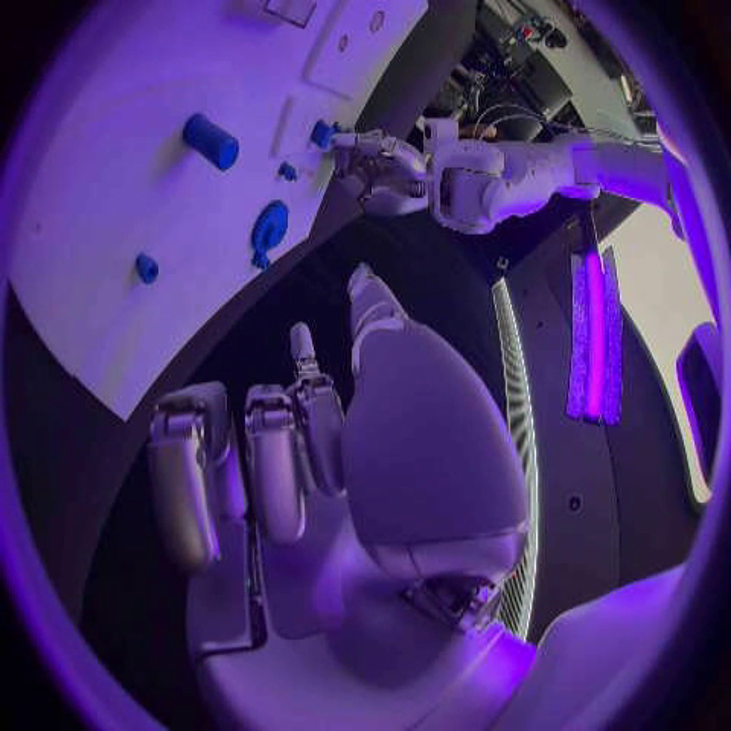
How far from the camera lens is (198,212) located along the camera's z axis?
0.119 metres

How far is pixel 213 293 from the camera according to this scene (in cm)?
20.6

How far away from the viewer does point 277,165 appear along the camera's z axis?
0.170m

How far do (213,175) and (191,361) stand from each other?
0.221 meters

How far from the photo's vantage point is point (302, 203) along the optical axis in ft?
0.915

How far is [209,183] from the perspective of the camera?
0.361 ft

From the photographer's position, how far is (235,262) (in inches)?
8.48

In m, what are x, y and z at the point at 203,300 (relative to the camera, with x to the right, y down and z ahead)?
(-0.184, -0.059, 0.194)

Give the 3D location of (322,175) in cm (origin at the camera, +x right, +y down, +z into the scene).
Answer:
(-6.2, -23.8, 27.0)

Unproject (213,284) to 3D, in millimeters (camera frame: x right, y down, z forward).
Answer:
(-172, -75, 197)

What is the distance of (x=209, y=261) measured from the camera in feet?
0.551

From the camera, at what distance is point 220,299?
0.226 metres

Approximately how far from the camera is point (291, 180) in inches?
7.68

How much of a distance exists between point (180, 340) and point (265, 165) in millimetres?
182

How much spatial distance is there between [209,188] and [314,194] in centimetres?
21.7
